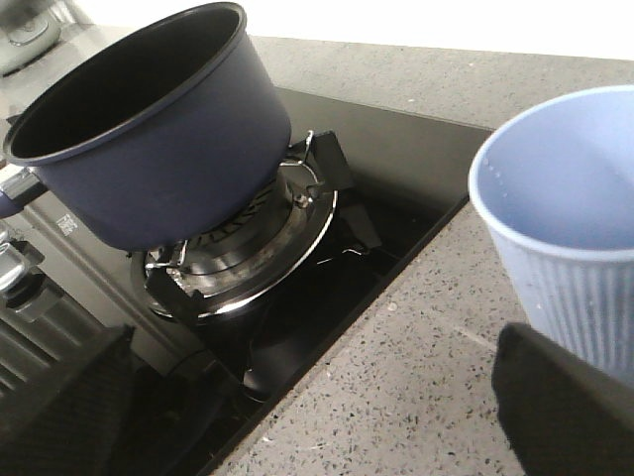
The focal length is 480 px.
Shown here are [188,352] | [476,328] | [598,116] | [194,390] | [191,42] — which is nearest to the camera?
[598,116]

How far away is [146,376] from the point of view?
0.32 meters

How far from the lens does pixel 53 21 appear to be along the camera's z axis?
54.26 inches

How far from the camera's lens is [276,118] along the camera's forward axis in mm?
311

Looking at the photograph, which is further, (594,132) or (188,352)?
(188,352)

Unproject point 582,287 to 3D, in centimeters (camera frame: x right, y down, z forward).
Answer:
(7.7, 1.7, 14.4)

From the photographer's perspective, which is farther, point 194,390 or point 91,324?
point 91,324

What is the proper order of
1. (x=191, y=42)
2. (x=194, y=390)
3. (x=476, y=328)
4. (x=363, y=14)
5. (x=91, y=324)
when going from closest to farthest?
(x=476, y=328), (x=194, y=390), (x=191, y=42), (x=91, y=324), (x=363, y=14)

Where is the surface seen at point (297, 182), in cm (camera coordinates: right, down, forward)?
(-1.8, -3.5, 37.5)

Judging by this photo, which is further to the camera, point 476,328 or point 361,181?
point 361,181

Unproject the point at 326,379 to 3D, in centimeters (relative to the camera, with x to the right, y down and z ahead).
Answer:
(0.3, 8.3, 26.6)

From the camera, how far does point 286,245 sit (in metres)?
0.34

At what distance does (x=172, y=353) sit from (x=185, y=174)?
12.8cm

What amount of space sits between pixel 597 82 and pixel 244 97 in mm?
252

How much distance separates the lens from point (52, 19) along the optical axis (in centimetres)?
137.6

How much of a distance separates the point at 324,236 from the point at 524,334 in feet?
0.82

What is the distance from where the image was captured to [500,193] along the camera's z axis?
18.3 cm

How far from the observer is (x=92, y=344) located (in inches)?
3.55

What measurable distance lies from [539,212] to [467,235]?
11.0cm

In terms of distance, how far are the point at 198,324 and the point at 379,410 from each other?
14.1cm

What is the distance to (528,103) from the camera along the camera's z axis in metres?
0.36

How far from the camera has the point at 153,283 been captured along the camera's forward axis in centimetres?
28.1

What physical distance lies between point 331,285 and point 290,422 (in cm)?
8.6
